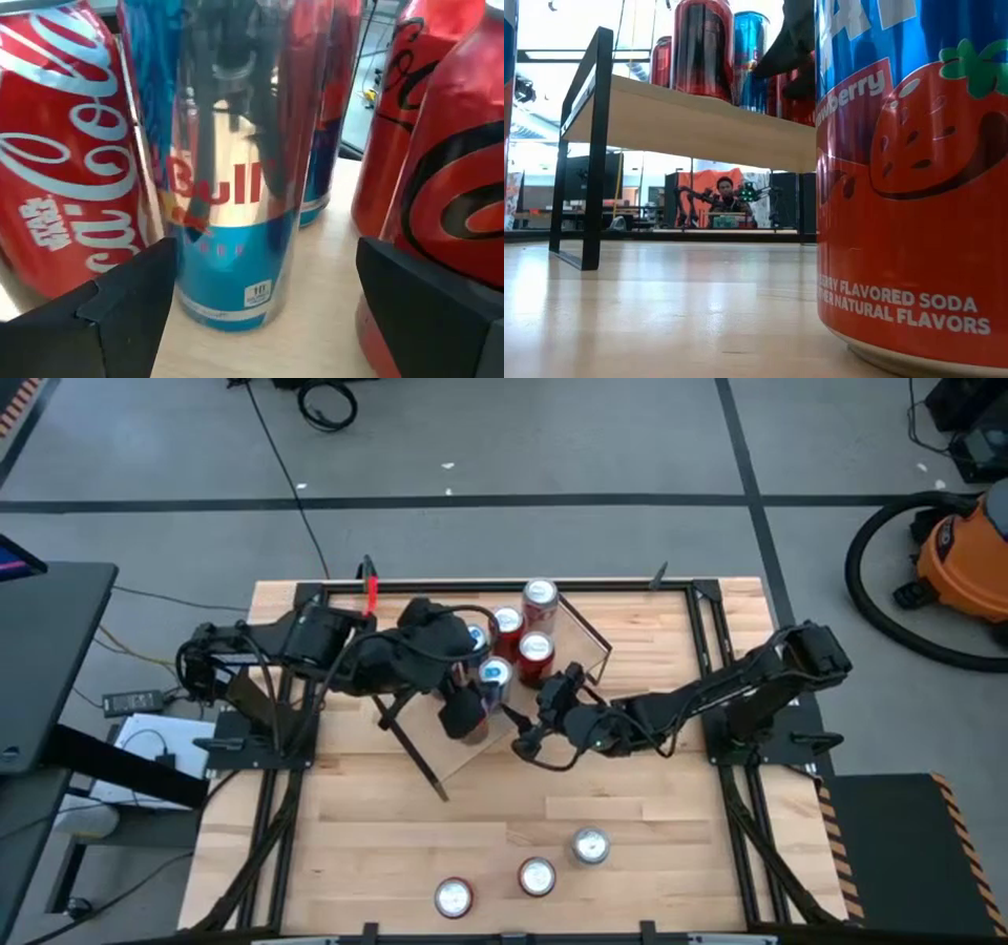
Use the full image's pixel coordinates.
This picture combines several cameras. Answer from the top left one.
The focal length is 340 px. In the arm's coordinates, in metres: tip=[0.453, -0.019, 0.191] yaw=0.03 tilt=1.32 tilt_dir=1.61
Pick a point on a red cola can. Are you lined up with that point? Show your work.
Red cola can: pixel (22, 136)
Where the gripper would land, going straight down: (273, 249)
Error right in the image ≈ -0.068 m
Error up in the image ≈ 0.004 m
Image right, in the arm's axes = (cos(yaw), sin(yaw)) = (cos(0.03), sin(0.03)) = (1.000, 0.030)
Image up, in the arm's axes = (-sin(yaw), cos(yaw)) = (-0.030, 1.000)
Move = error right × image right + error up × image up = -0.068 × (1.000, 0.030) + 0.004 × (-0.030, 1.000) = (-0.068, 0.002) m
Goal = tip + move = (0.453, -0.019) + (-0.068, 0.002) = (0.385, -0.017) m
Length of the move = √((-0.068)² + 0.002²) = 0.068 m
Lined up (within 0.02 m)? 0.068 ≥ 0.02, so no
